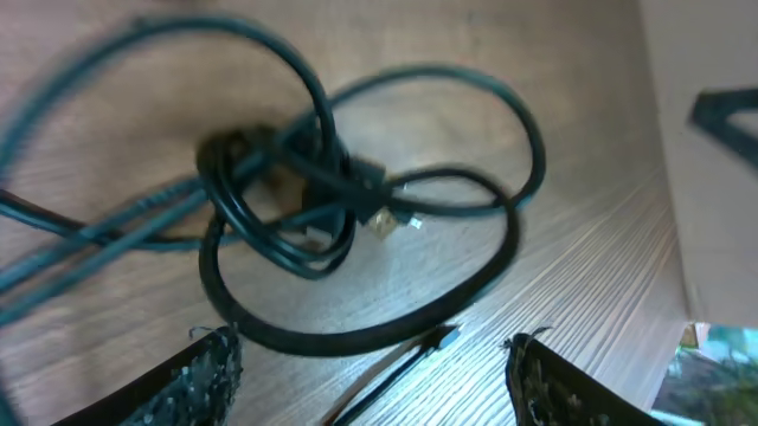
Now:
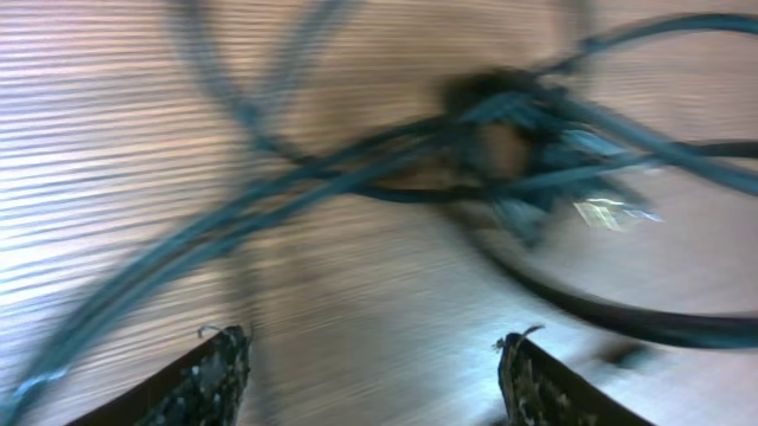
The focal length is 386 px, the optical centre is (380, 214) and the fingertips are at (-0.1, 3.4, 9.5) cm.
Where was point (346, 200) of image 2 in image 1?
[133, 255]
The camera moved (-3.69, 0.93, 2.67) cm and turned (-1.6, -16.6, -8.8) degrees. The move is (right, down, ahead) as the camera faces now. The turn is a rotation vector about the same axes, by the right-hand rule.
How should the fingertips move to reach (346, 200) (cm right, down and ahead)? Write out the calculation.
Same point in image 1: (133, 255)
Lens distortion: small
Without the rotation = (133, 255) rotated by (1.6, 16.6, 8.8) degrees = (267, 214)
Parallax in x = 267 − 346 = -79 px
Pixels from centre = 267 − 380 = -113 px
Depth = (focal length × move right − pixels from centre × move ahead) / parallax = (386 × (-3.69) − (-113) × 2.67) / (-79) = (-1424.34 − (-301.71)) / (-79) = -1122.63 / (-79) = 14.2 cm
Right of the camera = (x − centre x) × depth / focal length = (346 − 380) × 14.2 / 386 = -1.3 cm
Down from the camera = (y − centre y) × depth / focal length = (200 − 214) × 14.2 / 386 = -0.5 cm
From the fingertips = (right, down, depth) − fingertips = (-1.3, -0.5, 14.2) − (-0.1, 3.4, 9.5) = (-1.2, -3.9, 4.7) cm
Between the fingers? no
